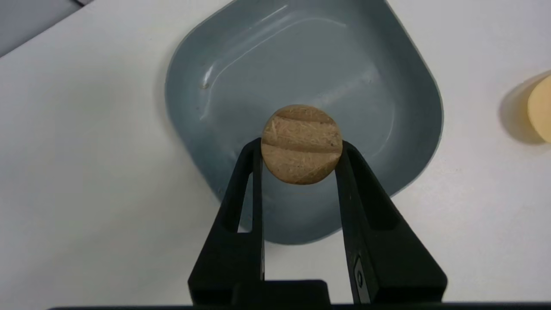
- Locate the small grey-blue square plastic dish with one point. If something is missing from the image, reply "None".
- (400,77)
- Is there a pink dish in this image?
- nope
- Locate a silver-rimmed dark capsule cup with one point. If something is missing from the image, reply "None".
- None
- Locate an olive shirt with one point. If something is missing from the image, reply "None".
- None
